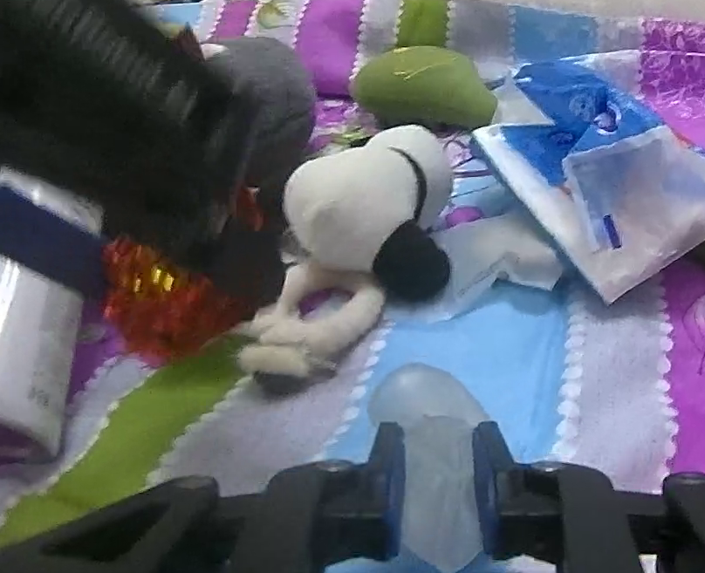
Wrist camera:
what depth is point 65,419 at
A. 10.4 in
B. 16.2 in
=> A
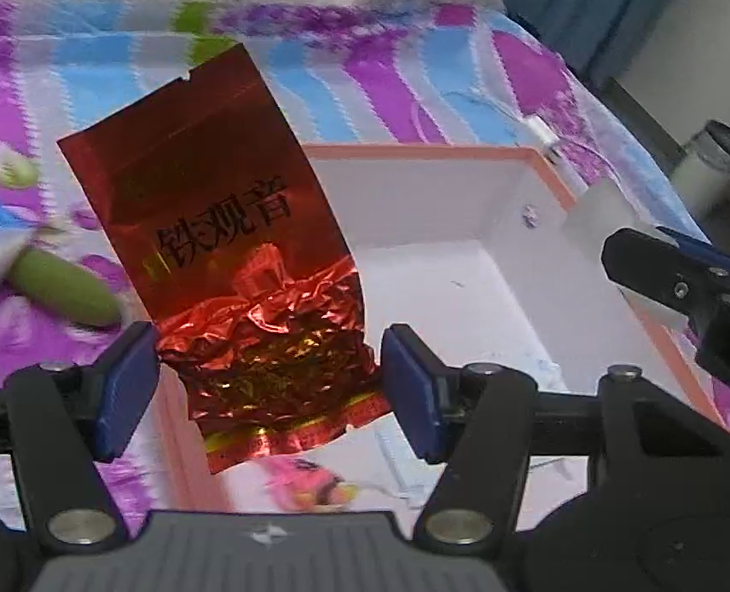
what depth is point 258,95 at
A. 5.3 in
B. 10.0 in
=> A
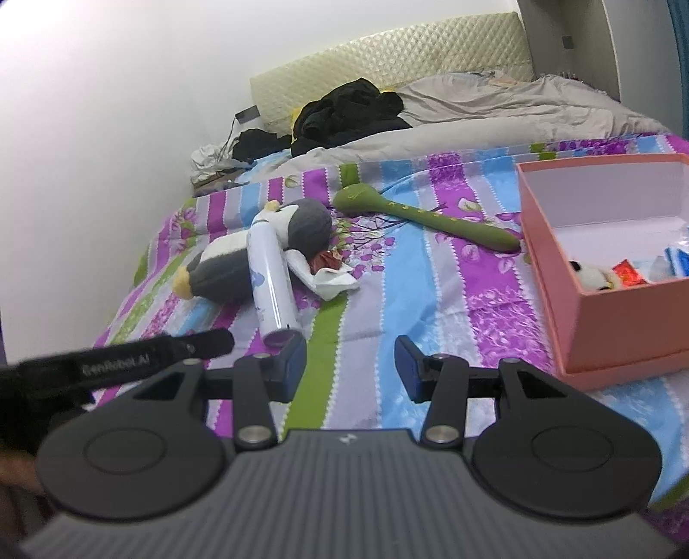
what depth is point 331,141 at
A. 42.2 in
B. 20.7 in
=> A
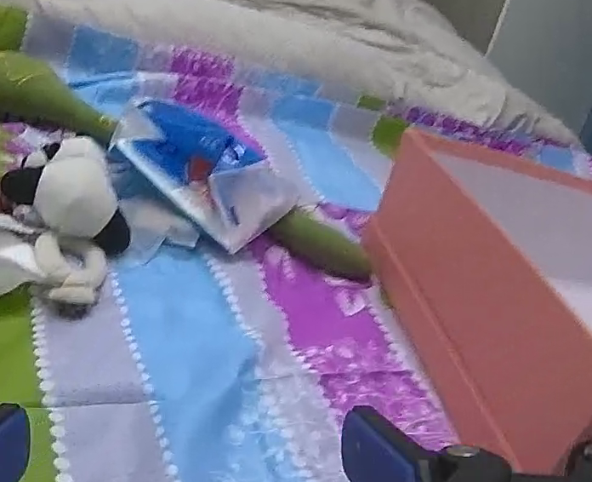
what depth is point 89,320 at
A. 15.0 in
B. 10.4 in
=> A
